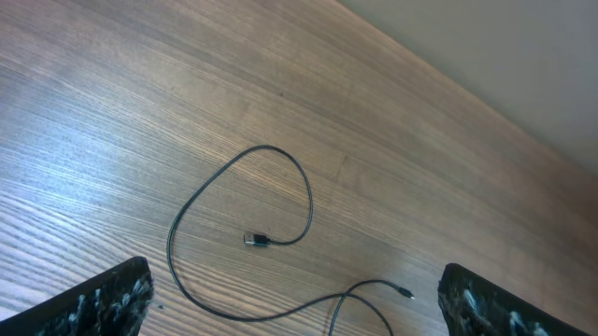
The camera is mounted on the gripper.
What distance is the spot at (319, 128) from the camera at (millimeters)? 466 millimeters.
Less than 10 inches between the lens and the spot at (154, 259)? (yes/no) No.
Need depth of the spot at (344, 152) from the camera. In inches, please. 18.6 inches.
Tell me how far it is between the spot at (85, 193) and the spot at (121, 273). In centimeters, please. 30.6 centimeters.
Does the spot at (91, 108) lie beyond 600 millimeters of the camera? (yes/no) No.
